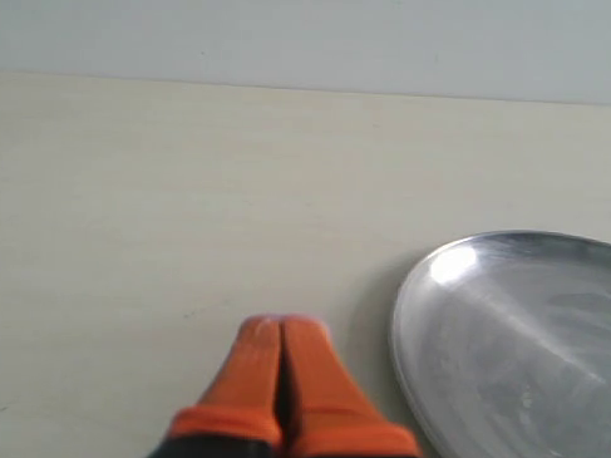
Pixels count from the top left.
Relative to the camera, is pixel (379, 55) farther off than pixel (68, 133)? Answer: Yep
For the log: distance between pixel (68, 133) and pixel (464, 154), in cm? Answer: About 36 centimetres
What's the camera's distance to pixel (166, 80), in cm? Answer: About 64 centimetres
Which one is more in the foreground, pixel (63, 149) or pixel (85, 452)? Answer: Pixel (85, 452)
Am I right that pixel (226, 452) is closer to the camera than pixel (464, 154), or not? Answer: Yep
